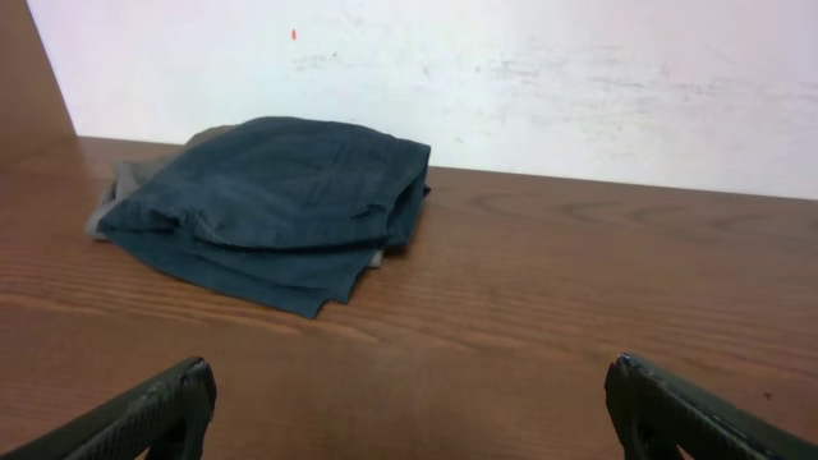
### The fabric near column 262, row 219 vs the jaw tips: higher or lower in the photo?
Higher.

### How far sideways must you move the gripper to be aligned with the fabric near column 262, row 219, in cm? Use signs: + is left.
13.7

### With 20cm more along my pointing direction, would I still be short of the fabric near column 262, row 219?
Yes.

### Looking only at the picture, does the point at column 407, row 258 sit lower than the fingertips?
No.

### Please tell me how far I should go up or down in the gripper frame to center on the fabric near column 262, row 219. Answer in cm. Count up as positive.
-8.6

